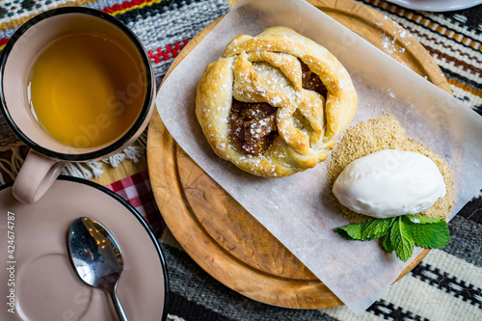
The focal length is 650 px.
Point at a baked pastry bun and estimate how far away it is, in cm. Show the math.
Position in the image: (275, 102)
Endpoints: (196, 114), (354, 91)
Apparent size = √((354 - 196)² + (114 - 91)²) = 160 px
True size ≈ 10.8 cm
Distance = focal length · true size / apparent size = 650 · 10.8 / 160 = 43.9 cm
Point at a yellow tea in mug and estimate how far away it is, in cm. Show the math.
Position in the image: (86, 90)
Endpoints: (30, 80), (143, 100)
Apparent size = √((143 - 30)² + (100 - 80)²) = 115 px
True size ≈ 7.6 cm
Distance = focal length · true size / apparent size = 650 · 7.6 / 115 = 43.0 cm
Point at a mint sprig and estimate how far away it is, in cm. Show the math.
Position in the image: (400, 233)
Endpoints: (334, 230), (449, 235)
Apparent size = √((449 - 334)² + (235 - 230)²) = 115 px
True size ≈ 8.0 cm
Distance = focal length · true size / apparent size = 650 · 8.0 / 115 = 45.2 cm
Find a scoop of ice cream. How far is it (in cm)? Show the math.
Position in the image: (389, 184)
Endpoints: (333, 188), (442, 180)
Apparent size = √((442 - 333)² + (188 - 180)²) = 109 px
True size ≈ 7.6 cm
Distance = focal length · true size / apparent size = 650 · 7.6 / 109 = 45.3 cm
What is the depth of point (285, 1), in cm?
46.4
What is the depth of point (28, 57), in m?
0.42
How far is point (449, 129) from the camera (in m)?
0.47
